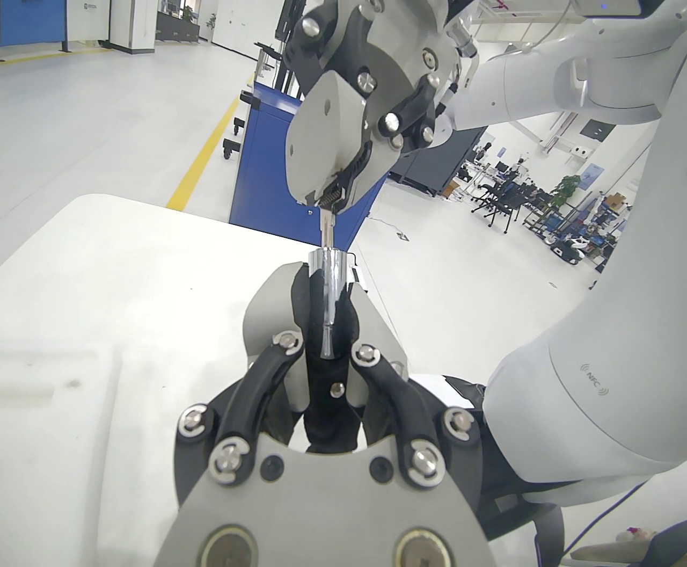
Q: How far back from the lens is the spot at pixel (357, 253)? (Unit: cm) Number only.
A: 213.4
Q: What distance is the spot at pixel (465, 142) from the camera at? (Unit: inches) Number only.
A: 160.4
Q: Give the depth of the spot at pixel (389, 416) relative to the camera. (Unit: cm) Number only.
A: 7.2
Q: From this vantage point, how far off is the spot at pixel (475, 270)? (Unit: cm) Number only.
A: 282.5
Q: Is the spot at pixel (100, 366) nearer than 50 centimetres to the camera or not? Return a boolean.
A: true
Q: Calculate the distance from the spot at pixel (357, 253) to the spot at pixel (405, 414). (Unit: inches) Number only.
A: 82.7
